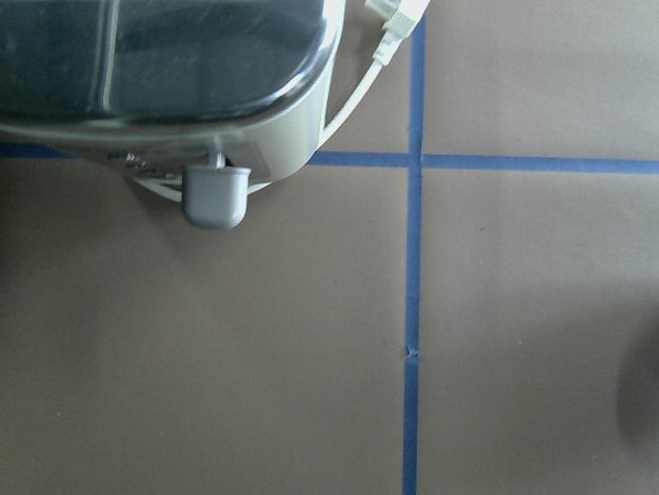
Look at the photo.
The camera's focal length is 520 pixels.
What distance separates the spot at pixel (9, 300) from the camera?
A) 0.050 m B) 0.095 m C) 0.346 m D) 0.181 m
C)
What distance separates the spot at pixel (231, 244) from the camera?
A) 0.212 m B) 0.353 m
B)
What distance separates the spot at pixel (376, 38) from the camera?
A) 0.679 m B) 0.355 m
B)
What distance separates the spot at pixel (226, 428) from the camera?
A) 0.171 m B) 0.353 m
B)
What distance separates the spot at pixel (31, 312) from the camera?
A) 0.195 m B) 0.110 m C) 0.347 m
C)
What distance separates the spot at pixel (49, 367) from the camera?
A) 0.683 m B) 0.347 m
B)
